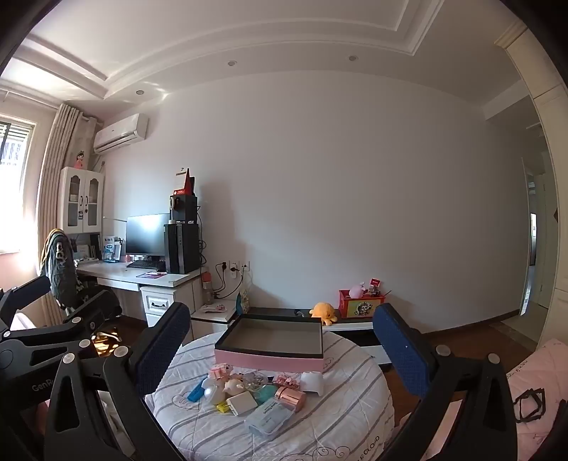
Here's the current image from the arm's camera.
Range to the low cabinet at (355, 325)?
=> 4.5 feet.
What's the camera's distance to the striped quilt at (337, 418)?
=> 1.0 feet.
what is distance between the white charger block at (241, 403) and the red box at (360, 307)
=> 4.4 feet.
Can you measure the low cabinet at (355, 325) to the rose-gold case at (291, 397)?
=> 3.9 feet.
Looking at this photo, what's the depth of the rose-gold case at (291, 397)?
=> 1.1 feet.
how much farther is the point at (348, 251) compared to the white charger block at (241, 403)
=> 4.4 feet.
